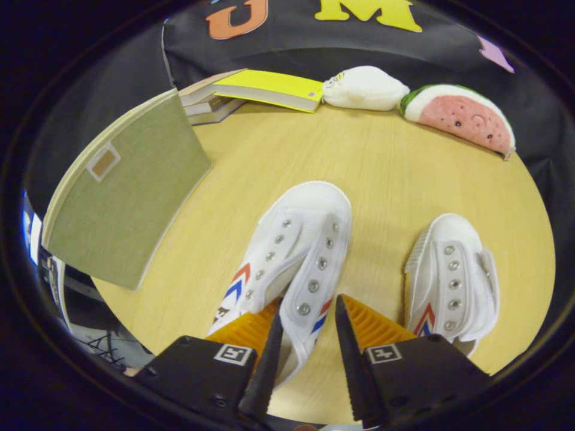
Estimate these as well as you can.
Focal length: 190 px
Please report the distance between the lens and the wooden table at pixel (x=390, y=161). Tell me briefly.
=> 25.2 cm.
what is distance of the white plush at pixel (x=365, y=88) to the camera
Tell me briefly.
=> It's roughly 28.9 cm from the lens.
i need the depth for the yellow cover at pixel (x=268, y=84)
Tell me briefly.
=> Close to 34.9 cm.
